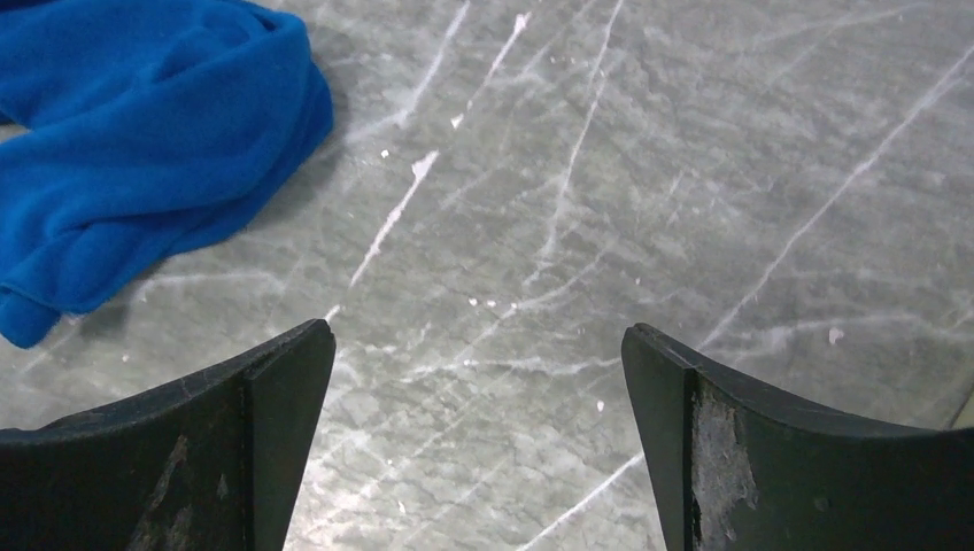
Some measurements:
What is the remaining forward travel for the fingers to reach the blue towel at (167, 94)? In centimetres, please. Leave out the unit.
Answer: 16.9
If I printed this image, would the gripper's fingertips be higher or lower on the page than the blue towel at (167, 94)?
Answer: lower
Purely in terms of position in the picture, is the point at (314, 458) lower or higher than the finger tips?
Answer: lower
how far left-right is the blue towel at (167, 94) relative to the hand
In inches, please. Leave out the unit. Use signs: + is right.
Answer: -7.0
